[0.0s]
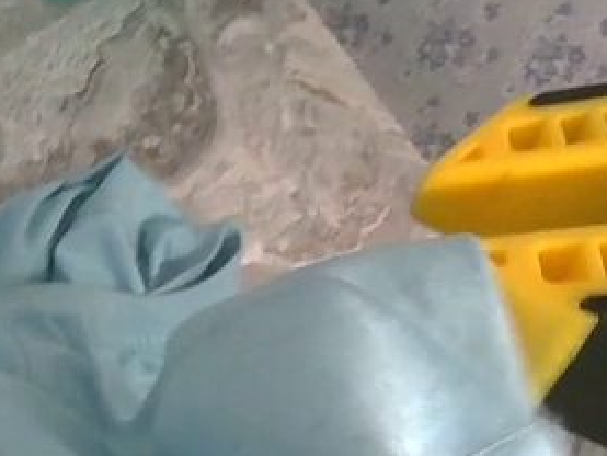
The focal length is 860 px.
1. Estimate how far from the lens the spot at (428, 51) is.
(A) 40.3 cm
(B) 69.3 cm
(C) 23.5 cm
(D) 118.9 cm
B
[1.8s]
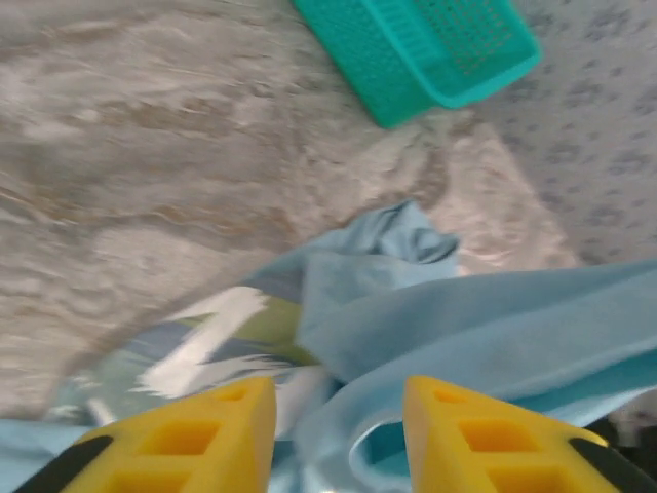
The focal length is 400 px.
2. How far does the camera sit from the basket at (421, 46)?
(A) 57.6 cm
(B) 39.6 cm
A
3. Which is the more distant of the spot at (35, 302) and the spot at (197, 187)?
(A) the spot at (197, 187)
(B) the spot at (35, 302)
A
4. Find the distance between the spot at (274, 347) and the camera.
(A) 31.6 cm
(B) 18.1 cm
A
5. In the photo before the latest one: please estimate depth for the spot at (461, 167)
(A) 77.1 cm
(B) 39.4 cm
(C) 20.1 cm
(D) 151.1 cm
C
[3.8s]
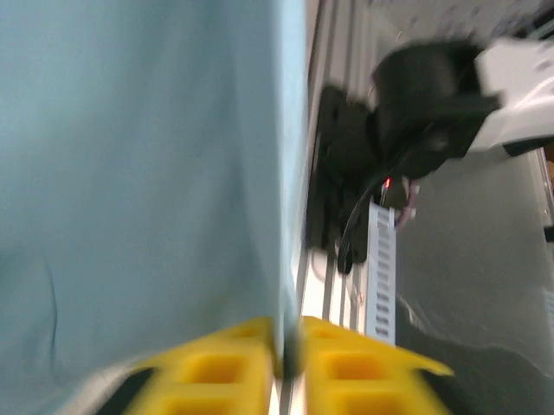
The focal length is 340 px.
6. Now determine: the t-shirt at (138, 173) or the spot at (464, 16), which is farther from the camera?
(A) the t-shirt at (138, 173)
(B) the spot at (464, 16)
B
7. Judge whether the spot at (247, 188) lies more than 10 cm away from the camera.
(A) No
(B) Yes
B
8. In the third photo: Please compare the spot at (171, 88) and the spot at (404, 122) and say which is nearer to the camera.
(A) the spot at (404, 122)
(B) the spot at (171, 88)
A
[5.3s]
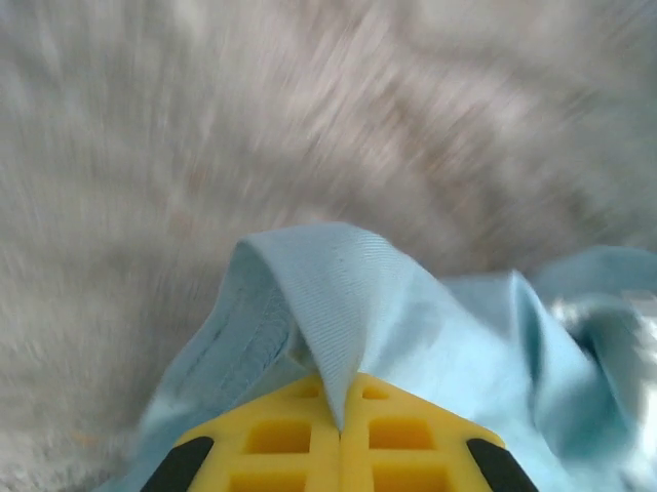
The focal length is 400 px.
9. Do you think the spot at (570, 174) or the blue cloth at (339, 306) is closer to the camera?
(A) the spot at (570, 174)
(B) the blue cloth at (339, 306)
B
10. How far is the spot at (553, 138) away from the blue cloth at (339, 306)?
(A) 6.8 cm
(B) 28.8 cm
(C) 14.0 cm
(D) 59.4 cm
B
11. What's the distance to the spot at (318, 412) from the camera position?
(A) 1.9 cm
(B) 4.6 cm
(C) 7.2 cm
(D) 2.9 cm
C
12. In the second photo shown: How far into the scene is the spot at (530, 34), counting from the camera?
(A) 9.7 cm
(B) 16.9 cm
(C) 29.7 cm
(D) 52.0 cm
D
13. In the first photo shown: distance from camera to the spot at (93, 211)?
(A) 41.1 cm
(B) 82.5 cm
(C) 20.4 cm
A
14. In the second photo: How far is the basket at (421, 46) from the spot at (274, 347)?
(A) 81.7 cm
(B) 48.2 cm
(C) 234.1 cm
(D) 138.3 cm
B
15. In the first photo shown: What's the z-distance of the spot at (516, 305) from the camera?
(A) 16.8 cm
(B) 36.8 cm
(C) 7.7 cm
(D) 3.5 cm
A
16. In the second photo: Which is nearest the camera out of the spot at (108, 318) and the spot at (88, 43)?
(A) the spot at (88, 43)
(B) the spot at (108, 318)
B
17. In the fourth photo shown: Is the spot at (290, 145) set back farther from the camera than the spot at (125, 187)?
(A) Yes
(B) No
A
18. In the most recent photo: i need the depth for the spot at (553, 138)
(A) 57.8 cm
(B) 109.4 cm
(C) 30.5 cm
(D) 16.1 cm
C
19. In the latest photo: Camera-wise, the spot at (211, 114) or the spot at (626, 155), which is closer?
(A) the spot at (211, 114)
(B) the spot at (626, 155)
A
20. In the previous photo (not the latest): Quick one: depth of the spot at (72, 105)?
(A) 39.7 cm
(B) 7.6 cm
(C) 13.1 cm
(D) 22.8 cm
D
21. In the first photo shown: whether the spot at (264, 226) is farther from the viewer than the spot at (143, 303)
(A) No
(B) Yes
B
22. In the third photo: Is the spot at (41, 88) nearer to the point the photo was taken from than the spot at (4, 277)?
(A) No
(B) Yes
A
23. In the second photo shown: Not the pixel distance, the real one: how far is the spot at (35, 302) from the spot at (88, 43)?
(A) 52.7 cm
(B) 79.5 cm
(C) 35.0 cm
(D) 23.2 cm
D
